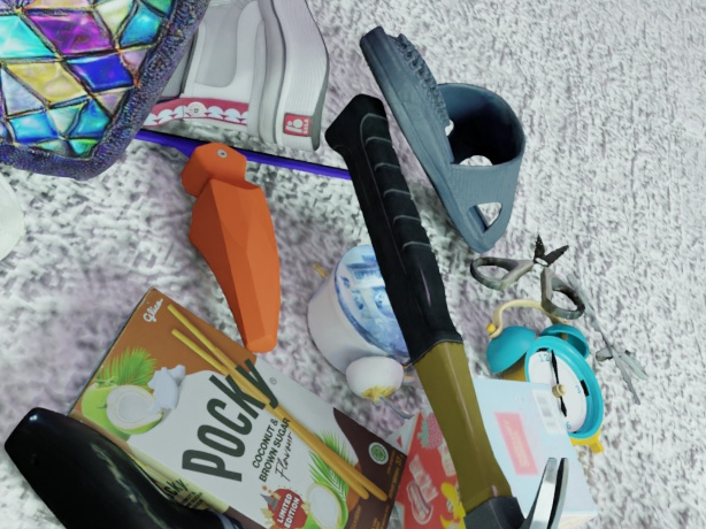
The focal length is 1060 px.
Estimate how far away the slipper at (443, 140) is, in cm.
77.0
